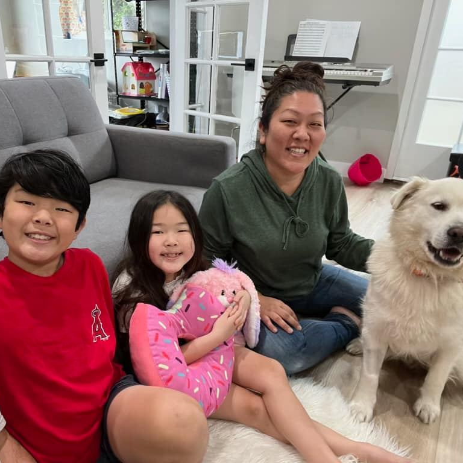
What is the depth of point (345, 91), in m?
3.514
